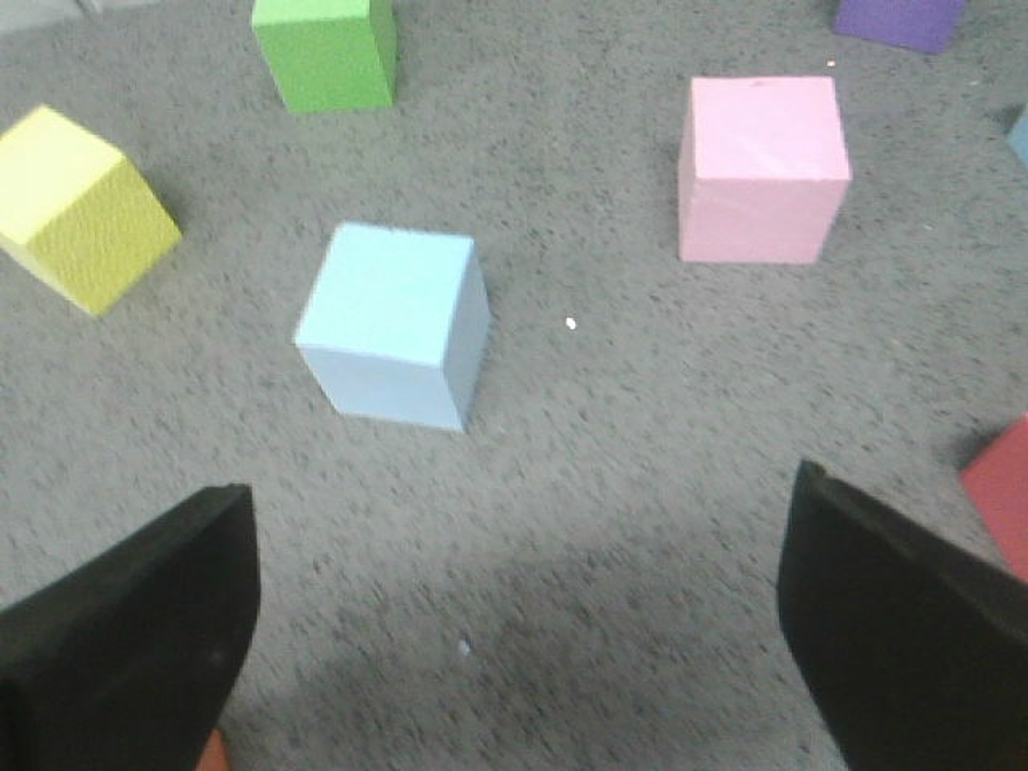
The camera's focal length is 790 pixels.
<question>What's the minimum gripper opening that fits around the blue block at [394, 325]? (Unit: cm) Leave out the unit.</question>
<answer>8.0</answer>
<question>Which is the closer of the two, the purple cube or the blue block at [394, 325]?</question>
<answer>blue block</answer>
